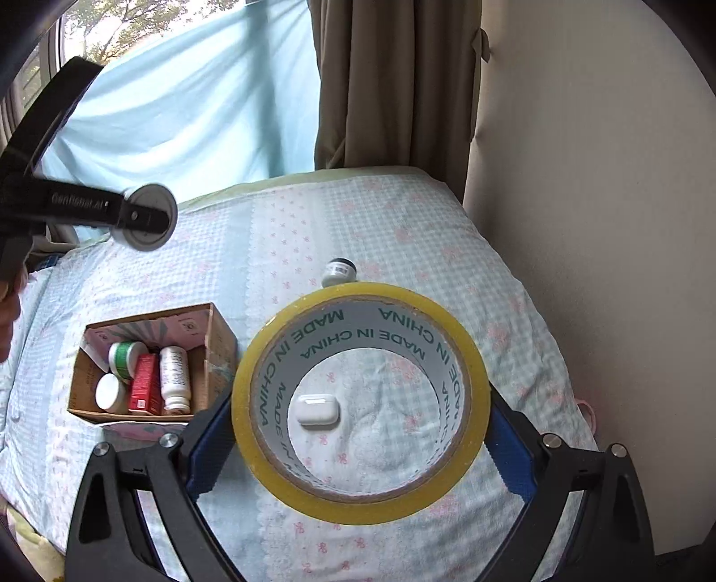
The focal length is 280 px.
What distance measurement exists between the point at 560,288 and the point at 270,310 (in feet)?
2.105

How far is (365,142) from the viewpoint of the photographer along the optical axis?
2.375 feet

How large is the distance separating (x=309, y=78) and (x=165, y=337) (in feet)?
2.894

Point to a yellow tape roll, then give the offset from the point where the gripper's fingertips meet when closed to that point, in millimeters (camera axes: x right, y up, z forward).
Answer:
[244,403], offset (-44, 0, -37)

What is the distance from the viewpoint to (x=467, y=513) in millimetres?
255

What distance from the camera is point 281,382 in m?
0.116

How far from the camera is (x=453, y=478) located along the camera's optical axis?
75 millimetres

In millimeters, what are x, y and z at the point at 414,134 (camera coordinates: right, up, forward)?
(180, 553, 748)

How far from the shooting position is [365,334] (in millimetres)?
131

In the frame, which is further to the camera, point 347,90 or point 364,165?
point 364,165

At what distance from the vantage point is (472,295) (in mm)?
467

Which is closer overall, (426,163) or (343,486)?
(343,486)

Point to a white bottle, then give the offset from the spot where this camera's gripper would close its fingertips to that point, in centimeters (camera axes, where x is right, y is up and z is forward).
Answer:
(175,376), offset (-28.1, -7.1, 21.1)

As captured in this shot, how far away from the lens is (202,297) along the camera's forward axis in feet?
1.564

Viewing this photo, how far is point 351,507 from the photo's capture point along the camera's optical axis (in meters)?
0.070

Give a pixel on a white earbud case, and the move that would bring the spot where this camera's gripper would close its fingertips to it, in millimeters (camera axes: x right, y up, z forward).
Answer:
(318, 408), offset (-56, -102, 222)

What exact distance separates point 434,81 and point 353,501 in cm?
92.2

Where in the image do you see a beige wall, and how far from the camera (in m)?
(582, 224), 0.425 m

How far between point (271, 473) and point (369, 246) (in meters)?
0.506

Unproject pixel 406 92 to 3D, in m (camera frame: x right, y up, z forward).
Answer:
(0.137, 0.620, 0.608)

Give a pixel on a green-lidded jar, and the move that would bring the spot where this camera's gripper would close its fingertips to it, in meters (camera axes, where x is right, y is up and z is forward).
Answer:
(125, 356), offset (-0.387, -0.046, 0.196)

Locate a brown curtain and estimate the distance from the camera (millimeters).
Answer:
(394, 90), 600 millimeters
